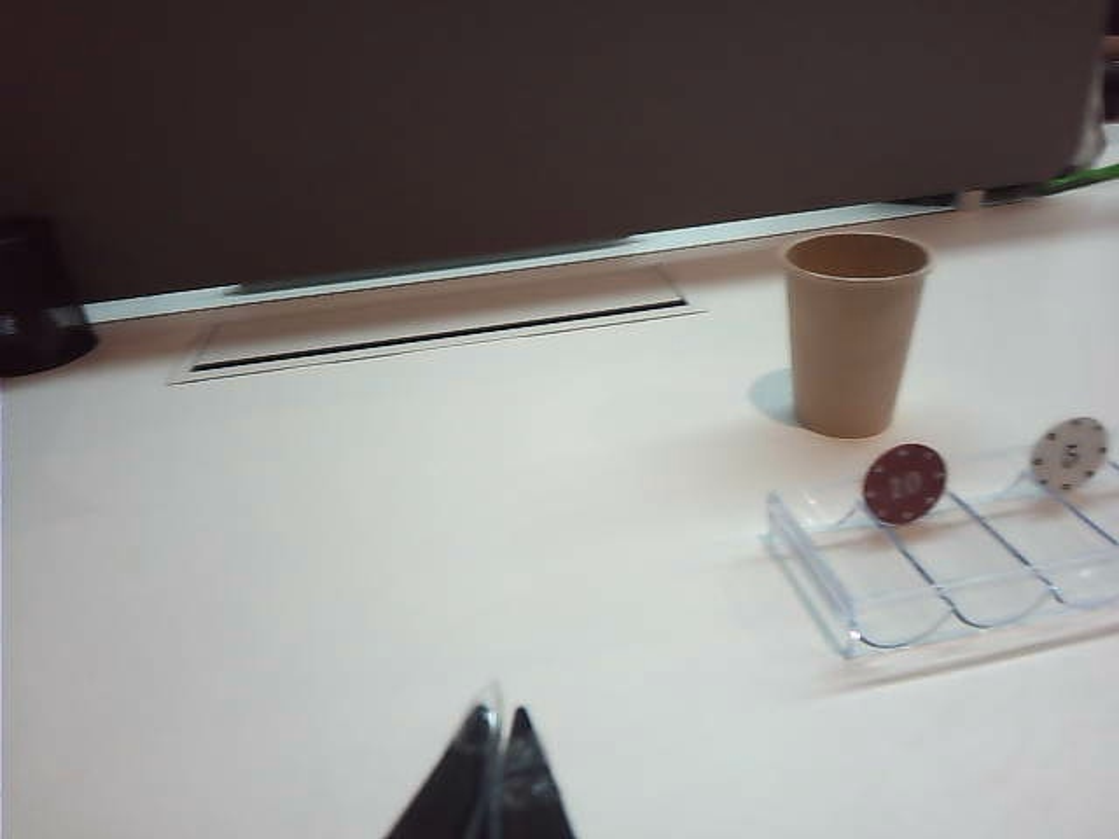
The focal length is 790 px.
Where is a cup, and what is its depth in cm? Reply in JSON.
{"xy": [852, 284], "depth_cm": 37.3}
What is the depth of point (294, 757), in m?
0.277
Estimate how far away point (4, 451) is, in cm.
49.3
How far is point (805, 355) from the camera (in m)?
0.414
